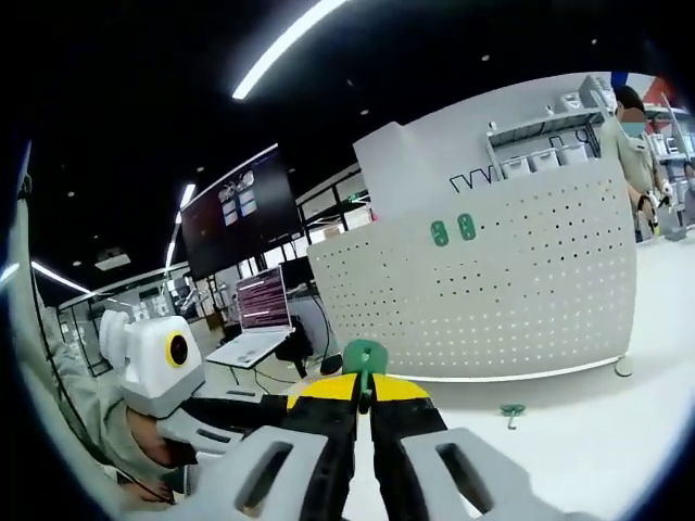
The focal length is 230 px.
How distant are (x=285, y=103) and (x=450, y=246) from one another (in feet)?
8.103

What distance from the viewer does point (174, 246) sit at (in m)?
3.685

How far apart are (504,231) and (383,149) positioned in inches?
114.29

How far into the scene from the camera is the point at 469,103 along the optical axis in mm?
2106

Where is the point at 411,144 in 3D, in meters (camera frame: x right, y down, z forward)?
(0.662, -1.609, 2.676)

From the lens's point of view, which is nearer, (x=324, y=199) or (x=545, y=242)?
(x=545, y=242)

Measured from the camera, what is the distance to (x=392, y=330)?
1.597 ft

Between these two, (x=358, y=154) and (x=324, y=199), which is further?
(x=324, y=199)

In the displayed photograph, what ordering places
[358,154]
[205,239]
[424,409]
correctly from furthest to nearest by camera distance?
1. [358,154]
2. [205,239]
3. [424,409]

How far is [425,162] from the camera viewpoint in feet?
8.810

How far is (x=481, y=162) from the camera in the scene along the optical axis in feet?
7.504

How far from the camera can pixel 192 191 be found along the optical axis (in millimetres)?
2290

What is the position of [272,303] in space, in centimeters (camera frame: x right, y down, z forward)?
(-33.7, 13.8, 82.3)

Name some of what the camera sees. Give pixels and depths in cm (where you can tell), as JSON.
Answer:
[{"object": "white perforated mounting plate", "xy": [489, 282], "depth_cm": 34.5}, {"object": "table", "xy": [608, 433]}]

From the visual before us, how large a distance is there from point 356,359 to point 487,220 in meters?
0.316

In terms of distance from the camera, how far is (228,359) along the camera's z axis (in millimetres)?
639

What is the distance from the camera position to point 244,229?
2.412ft

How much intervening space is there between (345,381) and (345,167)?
4.318 meters
